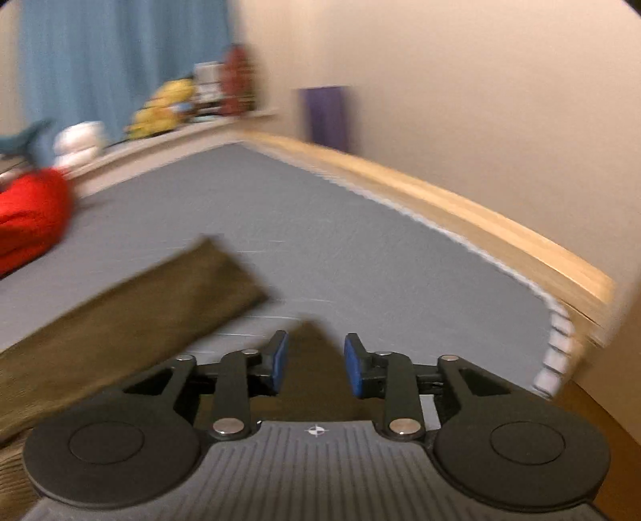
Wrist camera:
### Which object, the blue curtain at (x=120, y=60) or the point at (x=497, y=190), has more distance to the camera?
The blue curtain at (x=120, y=60)

### Depth estimate for the point at (x=505, y=87), please.
23.1 inches

### depth from camera for the point at (x=325, y=251)
19.4 inches

### Does the camera see the point at (x=381, y=49) from a shorter distance than the point at (x=454, y=234)? True or false?
False

### Distance from the blue curtain at (x=120, y=60) to the point at (x=325, y=251)?
79.7 inches

### what is distance of the point at (x=272, y=246) to the camera
20.6 inches

### How far is the point at (x=164, y=198) from me, looking through this camera?
33.3 inches

